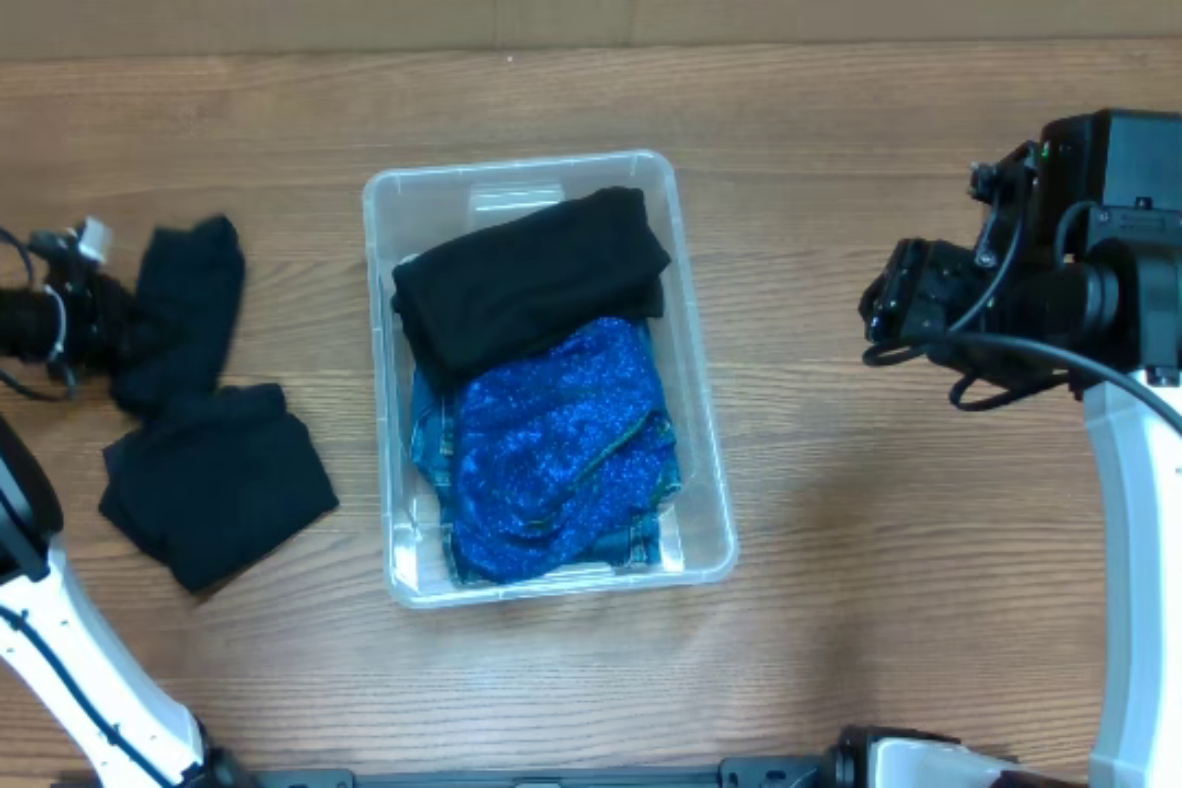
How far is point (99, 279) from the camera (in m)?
0.826
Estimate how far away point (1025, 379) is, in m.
0.605
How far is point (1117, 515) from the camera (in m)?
0.436
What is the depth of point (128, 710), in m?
0.632
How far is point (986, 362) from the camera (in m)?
0.584
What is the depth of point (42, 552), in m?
0.568
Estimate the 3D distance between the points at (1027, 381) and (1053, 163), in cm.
15.0
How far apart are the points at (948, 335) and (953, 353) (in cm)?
1.1
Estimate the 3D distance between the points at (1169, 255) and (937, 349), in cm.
17.5
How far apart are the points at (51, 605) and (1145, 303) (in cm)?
57.8
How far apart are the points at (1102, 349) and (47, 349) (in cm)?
73.1
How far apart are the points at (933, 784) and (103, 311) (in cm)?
69.0
